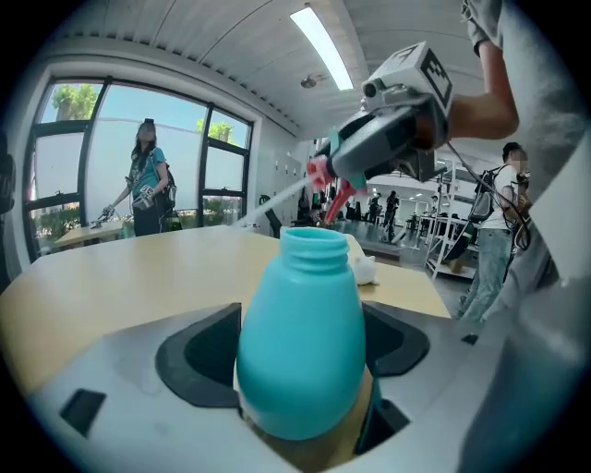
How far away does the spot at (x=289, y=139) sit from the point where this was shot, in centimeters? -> I'd say 294.8 cm.
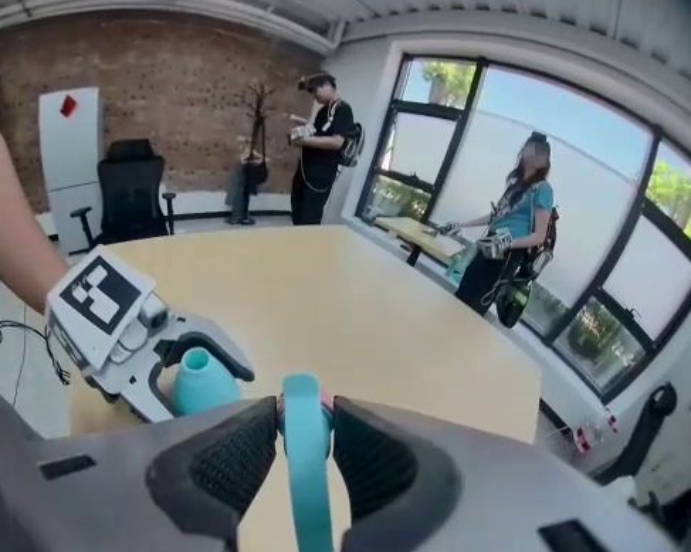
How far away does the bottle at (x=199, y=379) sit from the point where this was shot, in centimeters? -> I'd say 16.2 cm.
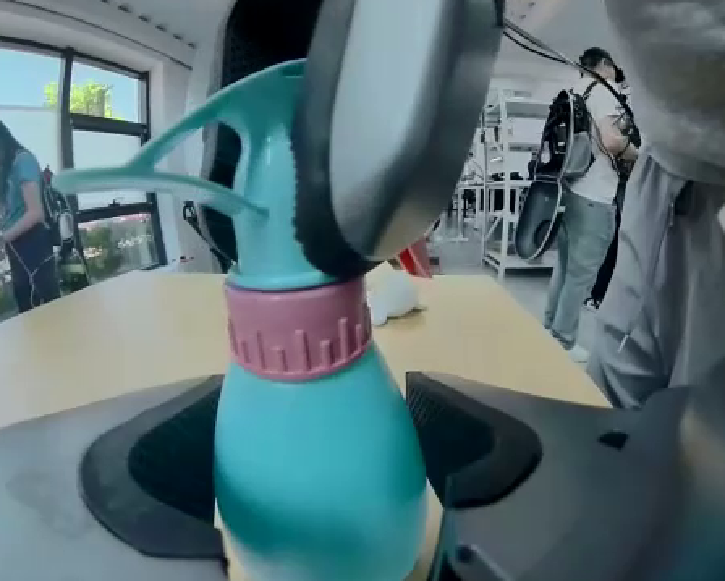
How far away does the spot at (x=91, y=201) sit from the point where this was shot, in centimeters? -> I'd say 118.3 cm.
